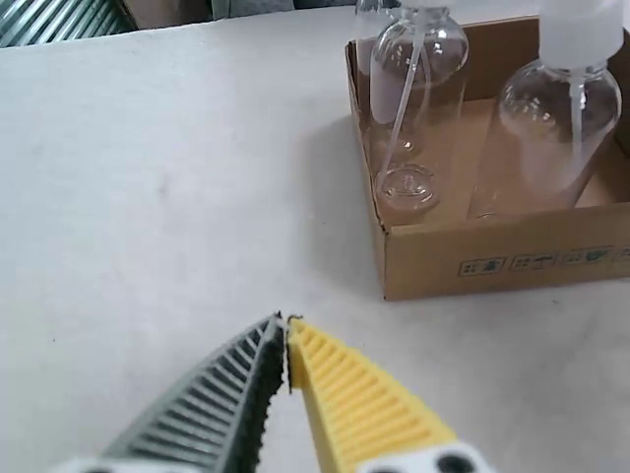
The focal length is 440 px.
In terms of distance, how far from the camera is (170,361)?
213 mm

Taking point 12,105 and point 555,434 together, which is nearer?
point 555,434

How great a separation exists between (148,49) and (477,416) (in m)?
0.40

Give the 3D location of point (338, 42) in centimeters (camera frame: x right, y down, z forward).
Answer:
(1.9, -16.5, 37.9)

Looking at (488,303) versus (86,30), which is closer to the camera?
(488,303)

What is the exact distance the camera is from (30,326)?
9.19 inches

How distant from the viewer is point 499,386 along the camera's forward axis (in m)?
0.19

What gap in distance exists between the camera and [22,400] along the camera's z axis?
208mm

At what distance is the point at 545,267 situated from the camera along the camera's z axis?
20.7 cm

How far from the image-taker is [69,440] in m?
0.19

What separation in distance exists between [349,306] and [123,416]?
11.4 cm

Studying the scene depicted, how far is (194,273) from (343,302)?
84mm

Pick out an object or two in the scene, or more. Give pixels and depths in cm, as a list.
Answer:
- tabletop (149, 197): 28.6 cm

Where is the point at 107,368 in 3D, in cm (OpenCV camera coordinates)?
(-10.0, 6.3, 21.4)

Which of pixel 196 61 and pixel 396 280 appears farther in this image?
pixel 196 61

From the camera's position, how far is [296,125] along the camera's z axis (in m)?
0.32

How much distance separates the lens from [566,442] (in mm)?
173

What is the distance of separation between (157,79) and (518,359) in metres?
0.34
